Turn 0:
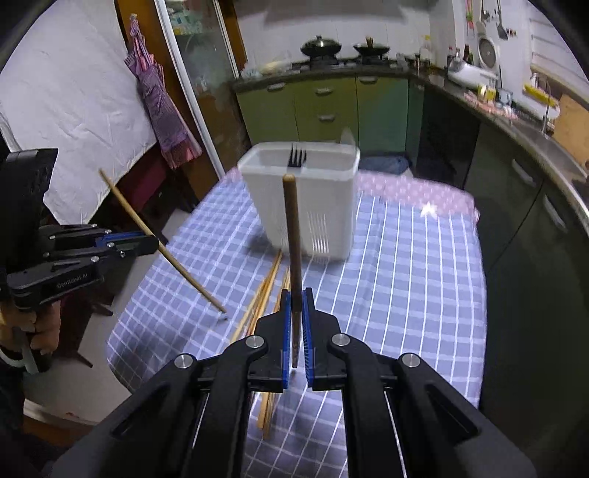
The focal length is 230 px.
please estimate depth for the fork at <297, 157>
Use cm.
Approx. 29.2 cm.

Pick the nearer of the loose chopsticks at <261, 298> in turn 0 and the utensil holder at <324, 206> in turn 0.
The utensil holder.

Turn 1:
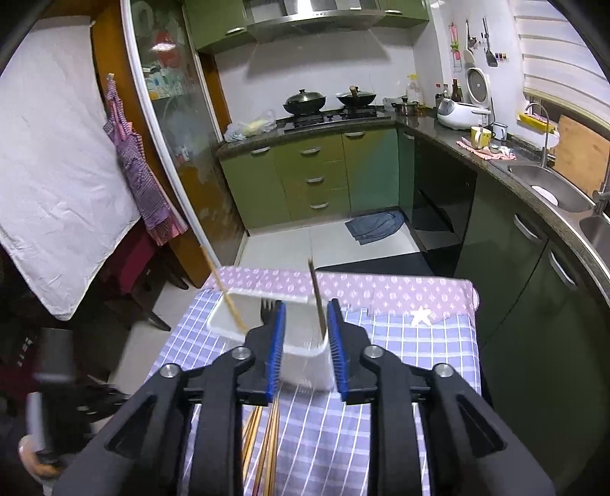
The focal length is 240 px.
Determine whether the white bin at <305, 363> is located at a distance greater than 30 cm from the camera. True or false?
False.

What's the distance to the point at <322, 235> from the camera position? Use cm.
Approx. 184.8 cm.

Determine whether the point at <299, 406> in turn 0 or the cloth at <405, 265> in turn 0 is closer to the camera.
The point at <299, 406> in turn 0.

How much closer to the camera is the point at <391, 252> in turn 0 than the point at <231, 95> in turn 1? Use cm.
133.2 cm.

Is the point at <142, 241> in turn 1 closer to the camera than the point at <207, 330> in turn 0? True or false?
False.

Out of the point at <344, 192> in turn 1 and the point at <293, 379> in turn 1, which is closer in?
The point at <293, 379> in turn 1.

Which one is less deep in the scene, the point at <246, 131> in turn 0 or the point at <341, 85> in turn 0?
The point at <341, 85> in turn 0.

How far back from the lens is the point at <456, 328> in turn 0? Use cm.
Approx. 23.3 cm.

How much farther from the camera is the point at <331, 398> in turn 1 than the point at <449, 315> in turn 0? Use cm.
5.4 cm.

